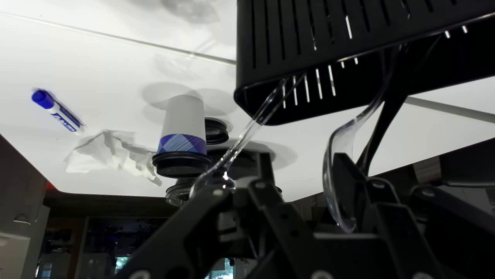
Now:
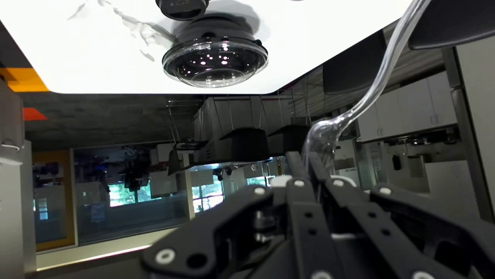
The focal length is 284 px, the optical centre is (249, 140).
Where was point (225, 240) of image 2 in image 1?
on the gripper
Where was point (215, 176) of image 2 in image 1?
[227, 262]
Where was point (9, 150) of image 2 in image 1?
[20, 225]
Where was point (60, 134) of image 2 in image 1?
[79, 202]
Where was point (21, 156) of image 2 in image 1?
[31, 230]
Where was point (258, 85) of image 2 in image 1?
hidden
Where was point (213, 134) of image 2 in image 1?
hidden
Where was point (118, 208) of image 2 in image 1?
out of view
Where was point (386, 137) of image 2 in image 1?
hidden
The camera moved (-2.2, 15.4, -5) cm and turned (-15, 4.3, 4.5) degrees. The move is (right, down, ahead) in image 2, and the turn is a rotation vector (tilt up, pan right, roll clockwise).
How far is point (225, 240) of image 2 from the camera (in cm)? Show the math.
Same point in image 1: it moves with the camera, so can't triangulate
Estimated depth ≈ 9.9 cm
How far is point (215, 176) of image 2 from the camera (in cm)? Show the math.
Same point in image 1: (227, 262)
Lens distortion: small
With the camera's turn undone = (227, 262) rotated by (15, -4.3, -4.5) degrees = (214, 184)
Shift in y = 184 − 176 = 8 px, too small to triangulate
Estimated depth ≈ 696.8 cm
